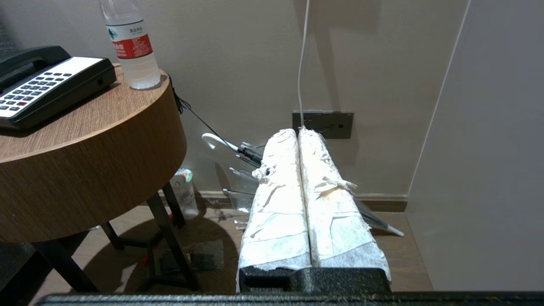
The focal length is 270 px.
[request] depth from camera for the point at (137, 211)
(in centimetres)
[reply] Around 107.3 cm
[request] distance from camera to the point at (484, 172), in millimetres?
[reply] Around 526 mm
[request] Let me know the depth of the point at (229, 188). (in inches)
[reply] Around 40.4 in
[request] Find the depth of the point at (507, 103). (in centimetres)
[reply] Around 46.1 cm
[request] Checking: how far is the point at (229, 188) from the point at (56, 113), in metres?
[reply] Around 0.638 m
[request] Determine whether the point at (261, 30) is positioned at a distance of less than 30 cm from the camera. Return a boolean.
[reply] False
